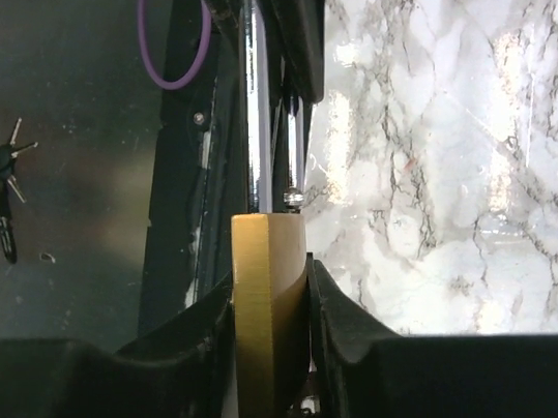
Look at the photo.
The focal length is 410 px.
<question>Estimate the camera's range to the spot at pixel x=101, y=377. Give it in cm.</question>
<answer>about 4.3 cm</answer>
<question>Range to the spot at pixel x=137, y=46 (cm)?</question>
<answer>about 44.3 cm</answer>
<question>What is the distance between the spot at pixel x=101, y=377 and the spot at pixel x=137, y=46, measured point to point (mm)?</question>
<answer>about 463 mm</answer>
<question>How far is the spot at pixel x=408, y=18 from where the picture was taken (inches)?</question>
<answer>about 13.5 in</answer>
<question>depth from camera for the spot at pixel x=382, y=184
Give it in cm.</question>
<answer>about 34.2 cm</answer>
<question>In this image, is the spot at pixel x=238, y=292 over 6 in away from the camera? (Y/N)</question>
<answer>N</answer>
